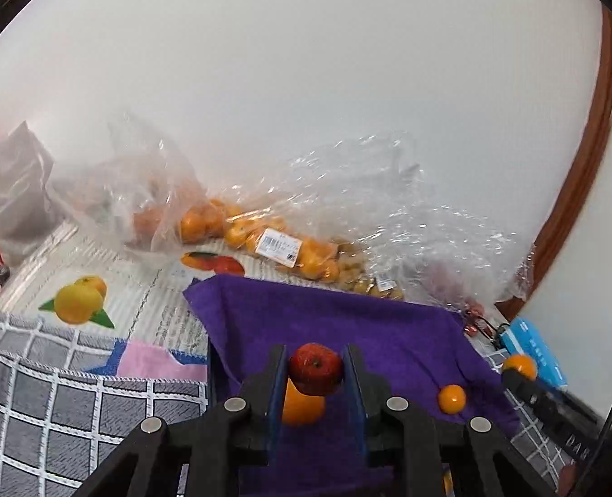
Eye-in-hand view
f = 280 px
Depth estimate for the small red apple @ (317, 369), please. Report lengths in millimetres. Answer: 100 millimetres
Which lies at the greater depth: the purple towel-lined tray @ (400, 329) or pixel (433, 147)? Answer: Pixel (433, 147)
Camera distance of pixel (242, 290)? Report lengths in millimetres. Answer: 260 millimetres
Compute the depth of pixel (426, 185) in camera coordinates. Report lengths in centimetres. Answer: 45.3 centimetres
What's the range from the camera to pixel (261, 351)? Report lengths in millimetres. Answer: 237 millimetres
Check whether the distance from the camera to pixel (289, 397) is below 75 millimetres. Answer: No
